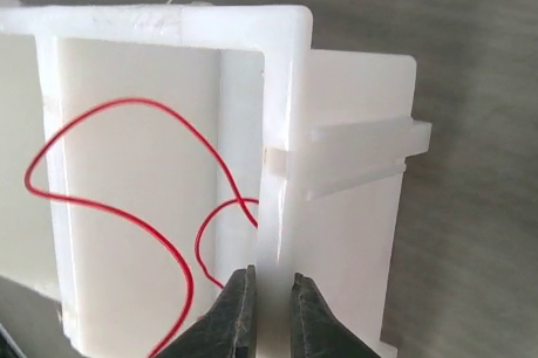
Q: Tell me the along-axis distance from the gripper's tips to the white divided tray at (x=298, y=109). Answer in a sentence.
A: In the gripper's forward direction, the gap from the tips to the white divided tray measures 0.6 in.
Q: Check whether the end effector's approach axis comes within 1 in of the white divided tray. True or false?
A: false
